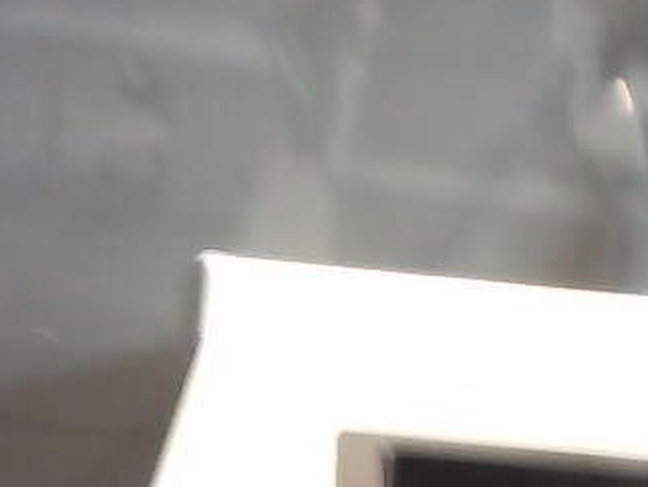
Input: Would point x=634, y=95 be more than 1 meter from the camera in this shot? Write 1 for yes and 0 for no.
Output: 0
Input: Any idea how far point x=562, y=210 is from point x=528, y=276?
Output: 0.052 meters
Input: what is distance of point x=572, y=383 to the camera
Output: 0.610 meters
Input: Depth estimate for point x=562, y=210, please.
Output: 0.615 meters
